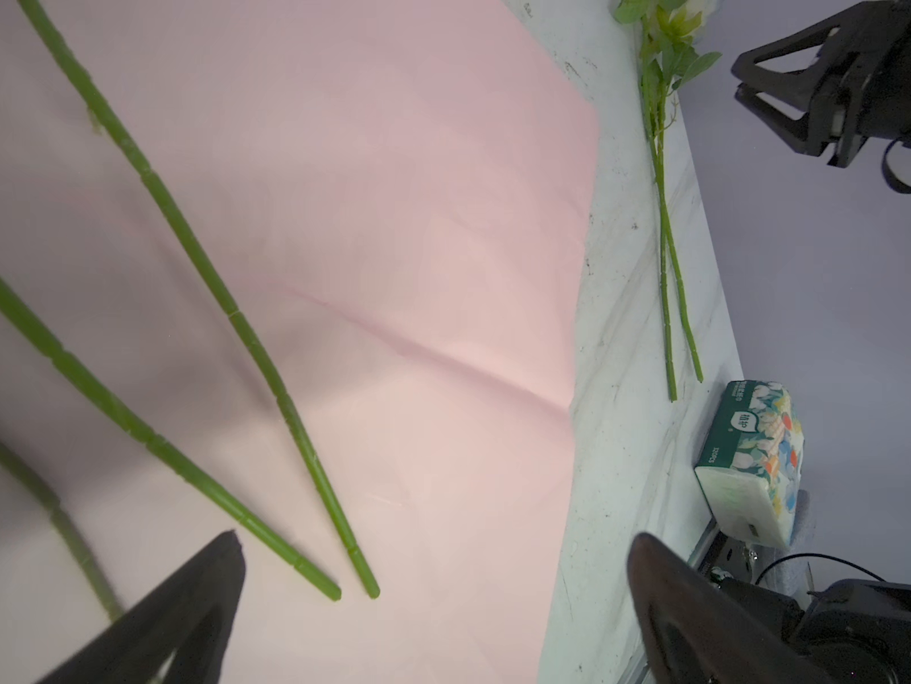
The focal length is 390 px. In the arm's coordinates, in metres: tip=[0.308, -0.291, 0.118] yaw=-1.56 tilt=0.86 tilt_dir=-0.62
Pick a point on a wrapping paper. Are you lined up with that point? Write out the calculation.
Wrapping paper: pixel (367, 143)
Spot straight below the gripper: (311, 496)
Gap right in the image ≈ 0.018 m
Gap up in the image ≈ 0.169 m
Image right, in the arm's axes = (cos(yaw), sin(yaw)) = (cos(-1.56), sin(-1.56)) = (0.011, -1.000)
Image up, in the arm's axes = (-sin(yaw), cos(yaw)) = (1.000, 0.011)
Move = gap right × image right + gap up × image up = 0.018 × (0.011, -1.000) + 0.169 × (1.000, 0.011) = (0.169, -0.016) m
New position = tip + move = (0.308, -0.291) + (0.169, -0.016) = (0.477, -0.307) m
Length of the move = √(0.169² + (-0.016)²) = 0.170 m
Lined up (within 0.02 m)? 0.170 ≥ 0.02, so no
